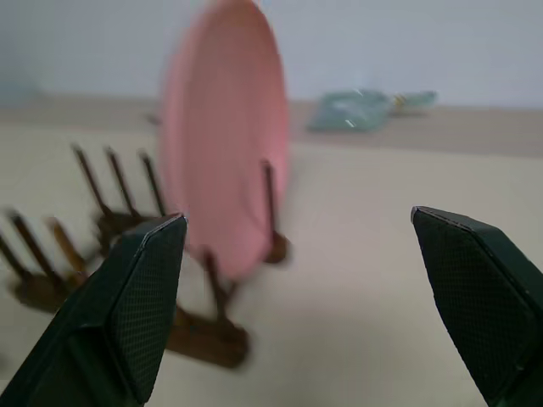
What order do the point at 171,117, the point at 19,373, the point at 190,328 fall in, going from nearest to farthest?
the point at 19,373 < the point at 171,117 < the point at 190,328

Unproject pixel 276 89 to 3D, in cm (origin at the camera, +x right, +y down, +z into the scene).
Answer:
(0.8, -10.8, 31.7)

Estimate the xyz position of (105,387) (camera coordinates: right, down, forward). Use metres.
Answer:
(-0.030, 0.034, 0.061)

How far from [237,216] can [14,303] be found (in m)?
0.210

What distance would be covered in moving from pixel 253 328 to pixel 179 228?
16.9 cm

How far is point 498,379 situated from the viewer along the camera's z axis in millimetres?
66

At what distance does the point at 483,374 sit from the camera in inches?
2.78

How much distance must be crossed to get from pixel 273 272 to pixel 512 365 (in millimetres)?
230

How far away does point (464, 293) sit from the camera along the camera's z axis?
76 millimetres

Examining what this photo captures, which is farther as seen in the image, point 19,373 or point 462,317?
point 462,317

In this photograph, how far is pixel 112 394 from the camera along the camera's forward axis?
6.2cm

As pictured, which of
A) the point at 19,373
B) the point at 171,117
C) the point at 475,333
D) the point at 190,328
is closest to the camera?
the point at 19,373

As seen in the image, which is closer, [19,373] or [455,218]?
[19,373]

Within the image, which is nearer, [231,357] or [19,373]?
[19,373]

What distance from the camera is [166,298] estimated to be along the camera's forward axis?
0.083 meters

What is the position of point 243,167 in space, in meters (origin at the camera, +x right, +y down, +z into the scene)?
(-0.020, -0.029, 0.273)

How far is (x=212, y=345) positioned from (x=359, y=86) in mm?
543

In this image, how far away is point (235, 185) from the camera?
260mm

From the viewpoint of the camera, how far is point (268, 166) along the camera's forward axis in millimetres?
275

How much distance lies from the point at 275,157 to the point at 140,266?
0.885 feet

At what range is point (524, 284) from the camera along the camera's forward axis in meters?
0.060

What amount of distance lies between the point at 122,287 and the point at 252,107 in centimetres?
24.5

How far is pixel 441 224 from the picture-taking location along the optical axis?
0.281ft
